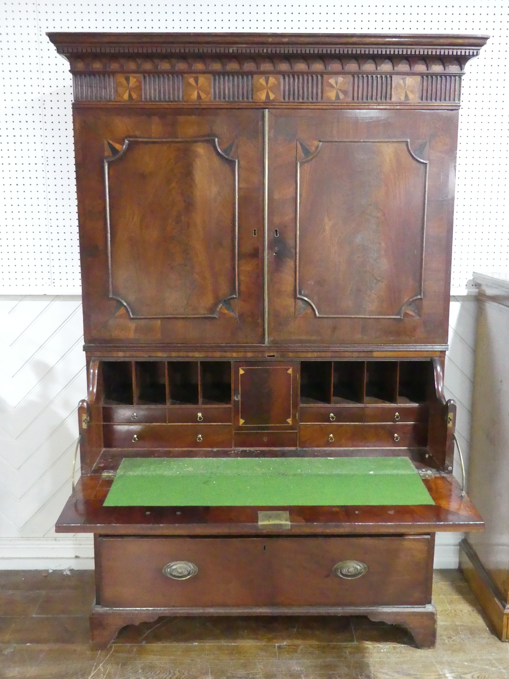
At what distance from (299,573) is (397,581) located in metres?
0.40

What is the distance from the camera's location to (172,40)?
207cm

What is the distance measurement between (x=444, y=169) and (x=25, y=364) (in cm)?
220

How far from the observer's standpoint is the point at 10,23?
258 cm

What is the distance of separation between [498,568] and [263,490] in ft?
4.18

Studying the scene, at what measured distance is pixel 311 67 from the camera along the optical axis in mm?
2156

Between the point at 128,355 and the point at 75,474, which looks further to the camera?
the point at 75,474

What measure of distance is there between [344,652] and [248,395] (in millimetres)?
1177

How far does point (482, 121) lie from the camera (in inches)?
106

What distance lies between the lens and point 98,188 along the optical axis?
7.30ft

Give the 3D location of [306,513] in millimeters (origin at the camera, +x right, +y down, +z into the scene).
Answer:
(190, 631, 1998)

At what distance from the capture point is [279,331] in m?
2.32

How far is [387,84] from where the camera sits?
2180 mm

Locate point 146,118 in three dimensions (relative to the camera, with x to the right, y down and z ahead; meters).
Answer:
(-0.43, -0.88, 2.19)

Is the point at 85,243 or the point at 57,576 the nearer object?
the point at 85,243

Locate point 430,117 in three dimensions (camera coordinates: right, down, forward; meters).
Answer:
(0.70, -0.89, 2.20)

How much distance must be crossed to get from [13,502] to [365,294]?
2.16 meters

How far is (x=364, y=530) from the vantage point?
1963 millimetres

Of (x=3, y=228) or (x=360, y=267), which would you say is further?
(x=3, y=228)

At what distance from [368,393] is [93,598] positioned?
170 cm

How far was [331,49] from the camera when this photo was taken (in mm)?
2102
